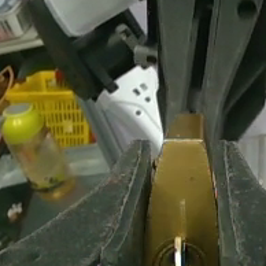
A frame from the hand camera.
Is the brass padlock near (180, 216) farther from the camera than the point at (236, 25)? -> No
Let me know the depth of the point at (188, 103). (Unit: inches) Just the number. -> 8.7
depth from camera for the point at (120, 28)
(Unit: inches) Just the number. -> 22.1
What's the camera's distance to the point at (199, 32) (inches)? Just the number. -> 8.9
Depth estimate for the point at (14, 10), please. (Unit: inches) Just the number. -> 94.6
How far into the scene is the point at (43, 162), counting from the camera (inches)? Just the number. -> 36.0
